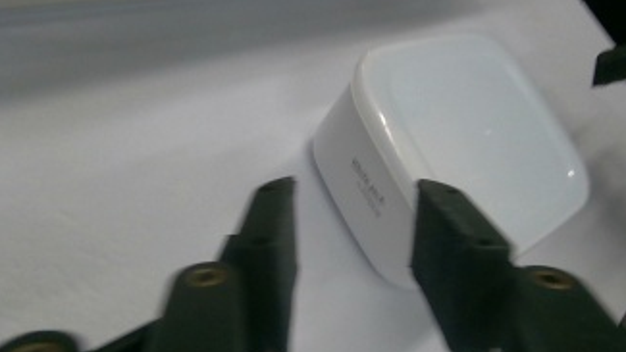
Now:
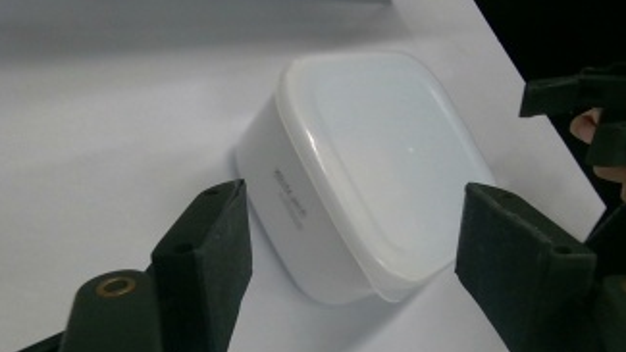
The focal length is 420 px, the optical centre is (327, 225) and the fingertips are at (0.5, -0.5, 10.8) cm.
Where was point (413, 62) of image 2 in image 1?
[488, 41]
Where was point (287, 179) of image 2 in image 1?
[365, 169]
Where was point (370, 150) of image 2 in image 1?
[447, 135]
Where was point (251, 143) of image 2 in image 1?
[328, 134]
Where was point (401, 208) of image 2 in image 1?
[480, 191]
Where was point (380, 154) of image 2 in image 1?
[456, 138]
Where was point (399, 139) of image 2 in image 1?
[476, 121]
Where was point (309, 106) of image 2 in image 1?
[384, 95]
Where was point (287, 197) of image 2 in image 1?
[365, 185]
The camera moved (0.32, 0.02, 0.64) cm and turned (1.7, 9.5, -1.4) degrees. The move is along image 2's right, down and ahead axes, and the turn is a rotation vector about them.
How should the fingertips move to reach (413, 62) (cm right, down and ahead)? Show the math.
Same point in image 1: (488, 41)
Lens distortion: small
Corrected for the turn = (488, 41) rotated by (-1.7, -9.5, 1.4) degrees = (415, 67)
Disparity in y = 67 - 62 = 5 px, too small to triangulate
Depth: about 23.4 cm
Right of the camera = (x - centre x) * depth / focal length = (413 - 327) * 23.4 / 420 = 4.8 cm
Down from the camera = (y - centre y) * depth / focal length = (62 - 225) * 23.4 / 420 = -9.1 cm
From the fingertips = (right, down, depth) - fingertips = (4.8, -9.1, 23.4) - (0.5, -0.5, 10.8) = (4.3, -8.6, 12.6) cm
Between the fingers? no
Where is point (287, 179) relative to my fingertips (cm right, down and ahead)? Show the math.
Same point in image 1: (365, 169)
Lens distortion: small
Corrected for the turn = (365, 169) rotated by (-1.7, -9.5, 1.4) degrees = (296, 182)
Disparity in x = 296 - 287 = 9 px, too small to triangulate
Depth: about 18.1 cm
Right of the camera = (x - centre x) * depth / focal length = (287 - 327) * 18.1 / 420 = -1.7 cm
Down from the camera = (y - centre y) * depth / focal length = (179 - 225) * 18.1 / 420 = -2.0 cm
From the fingertips = (right, down, depth) - fingertips = (-1.7, -2.0, 18.1) - (0.5, -0.5, 10.8) = (-2.2, -1.5, 7.3) cm
Between the fingers? no
